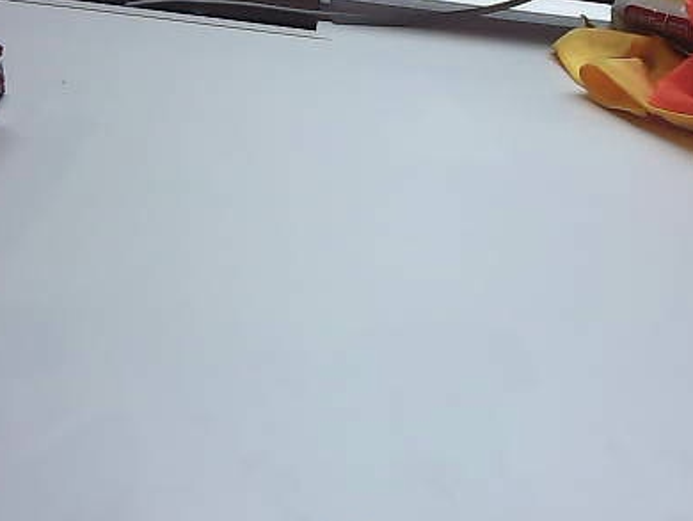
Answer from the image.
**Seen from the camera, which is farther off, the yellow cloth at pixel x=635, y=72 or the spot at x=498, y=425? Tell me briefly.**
Looks like the yellow cloth at pixel x=635, y=72.

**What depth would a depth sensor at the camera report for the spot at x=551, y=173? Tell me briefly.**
About 52 cm from the camera.

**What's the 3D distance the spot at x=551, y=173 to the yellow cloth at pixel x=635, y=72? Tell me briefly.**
It comes to 19 cm.

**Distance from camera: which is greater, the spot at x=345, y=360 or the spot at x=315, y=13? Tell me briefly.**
The spot at x=315, y=13 is further.

